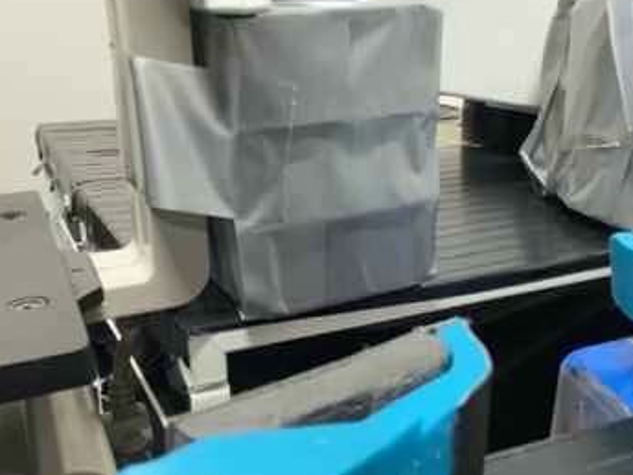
Between pixel column 339, row 170 and pixel column 602, row 190, the one closer to the camera is pixel column 339, row 170.
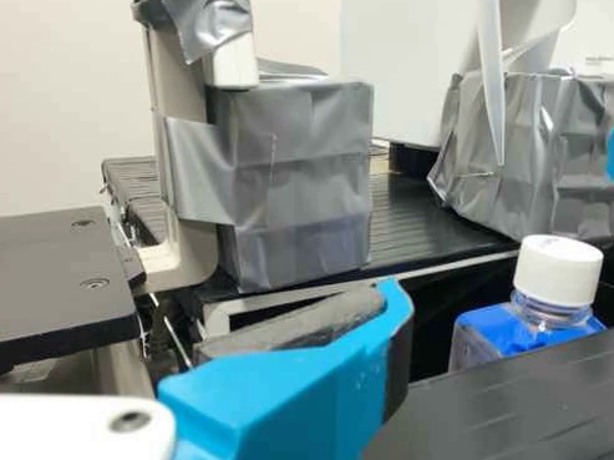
Between the tape-wrapped blocks at column 292, row 185 and pixel column 605, row 69, the one closer to the camera is the tape-wrapped blocks at column 292, row 185.
